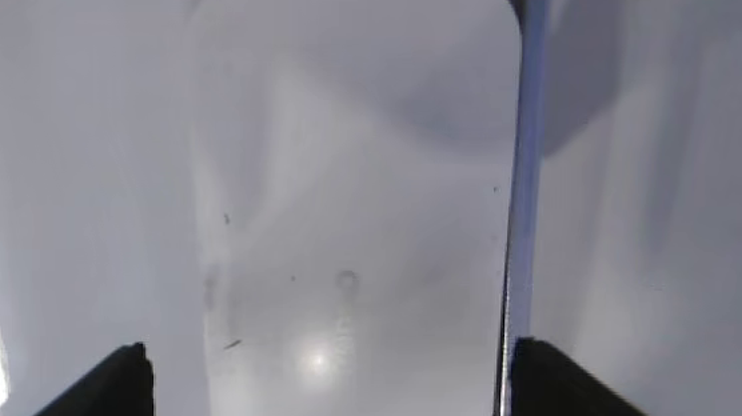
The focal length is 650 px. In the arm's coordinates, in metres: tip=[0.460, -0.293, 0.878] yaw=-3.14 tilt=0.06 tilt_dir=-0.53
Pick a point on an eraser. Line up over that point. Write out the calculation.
Eraser: at (352, 243)
Going straight down, the gripper lands at: (331, 317)
Gap right in the image ≈ 0.005 m
Gap up in the image ≈ 0.016 m
Image right, in the arm's axes = (cos(yaw), sin(yaw)) = (cos(-3.14), sin(-3.14)) = (-1.000, -0.002)
Image up, in the arm's axes = (-sin(yaw), cos(yaw)) = (0.002, -1.000)
Move = gap right * image right + gap up * image up = 0.005 * (-1.000, -0.002) + 0.016 * (0.002, -1.000) = (-0.005, -0.016) m
Goal = tip + move = (0.460, -0.293) + (-0.005, -0.016) = (0.455, -0.309) m
Distance to move = sqrt((-0.005)^2 + (-0.016)^2) = 0.017 m
Lined up to begin with (within 0.02 m)? 0.017 < 0.02, so yes
